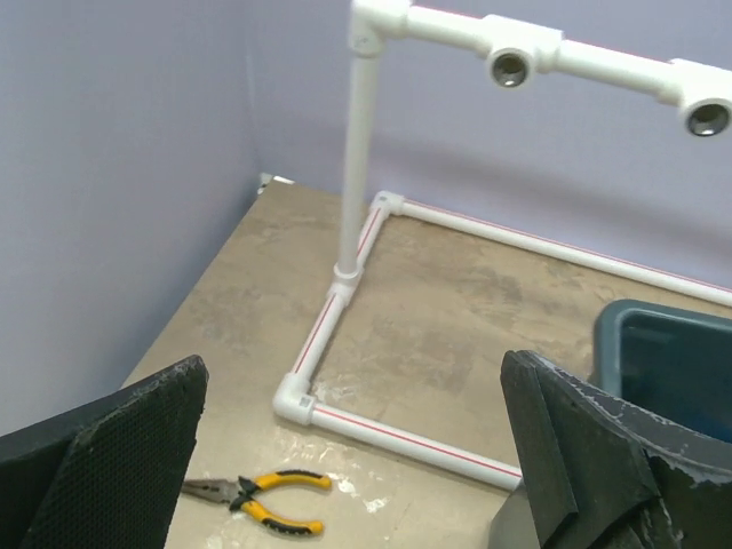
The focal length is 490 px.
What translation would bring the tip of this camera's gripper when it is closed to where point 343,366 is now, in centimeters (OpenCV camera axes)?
(-2.7, 9.2, 48.2)

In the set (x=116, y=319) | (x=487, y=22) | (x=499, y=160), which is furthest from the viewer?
(x=499, y=160)

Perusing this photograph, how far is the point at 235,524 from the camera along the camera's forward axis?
19.89 inches

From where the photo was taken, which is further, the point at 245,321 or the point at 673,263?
the point at 673,263

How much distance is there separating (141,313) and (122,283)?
0.203 ft

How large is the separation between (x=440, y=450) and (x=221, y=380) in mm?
275

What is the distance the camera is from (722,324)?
0.28 m

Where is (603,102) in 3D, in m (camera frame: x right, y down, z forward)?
(0.300, -0.217, 0.607)

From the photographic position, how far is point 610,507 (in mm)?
82

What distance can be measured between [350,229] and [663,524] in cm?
55.2

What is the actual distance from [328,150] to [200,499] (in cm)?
52.5

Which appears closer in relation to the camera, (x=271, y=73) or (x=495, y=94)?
(x=495, y=94)

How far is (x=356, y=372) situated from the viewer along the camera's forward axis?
2.055 feet

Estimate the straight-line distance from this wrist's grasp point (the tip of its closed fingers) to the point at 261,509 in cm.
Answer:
42.9

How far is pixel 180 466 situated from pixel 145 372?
542 mm

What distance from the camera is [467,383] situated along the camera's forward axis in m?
0.62

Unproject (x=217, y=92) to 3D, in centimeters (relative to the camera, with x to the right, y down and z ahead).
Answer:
(-19.8, -24.5, 67.1)

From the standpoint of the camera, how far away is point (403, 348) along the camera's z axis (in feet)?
2.14

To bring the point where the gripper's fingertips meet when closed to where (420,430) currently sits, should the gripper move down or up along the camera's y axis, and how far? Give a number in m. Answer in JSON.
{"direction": "down", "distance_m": 0.159}

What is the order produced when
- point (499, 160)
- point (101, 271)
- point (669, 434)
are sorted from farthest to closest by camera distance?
point (499, 160) > point (101, 271) > point (669, 434)

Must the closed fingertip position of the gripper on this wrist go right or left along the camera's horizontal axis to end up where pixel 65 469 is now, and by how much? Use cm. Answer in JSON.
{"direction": "left", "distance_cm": 4.7}

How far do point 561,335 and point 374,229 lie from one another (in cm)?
31.4

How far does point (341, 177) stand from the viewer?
822mm

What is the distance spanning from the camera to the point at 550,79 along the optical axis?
2.006 feet

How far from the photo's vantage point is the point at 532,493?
12.2 cm

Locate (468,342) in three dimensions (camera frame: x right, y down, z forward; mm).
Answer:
(139, 92, 664)

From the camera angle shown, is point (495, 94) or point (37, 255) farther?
point (495, 94)
